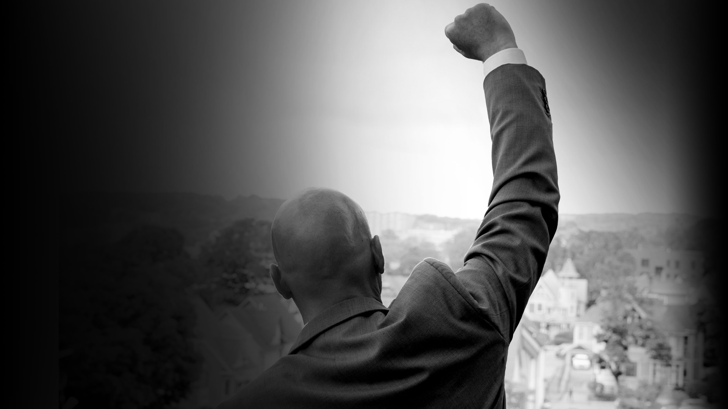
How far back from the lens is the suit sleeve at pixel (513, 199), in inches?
~53.2 in
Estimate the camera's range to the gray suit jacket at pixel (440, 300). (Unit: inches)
~51.6 in
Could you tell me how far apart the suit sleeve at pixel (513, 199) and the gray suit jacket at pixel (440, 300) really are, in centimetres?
~20.7 cm
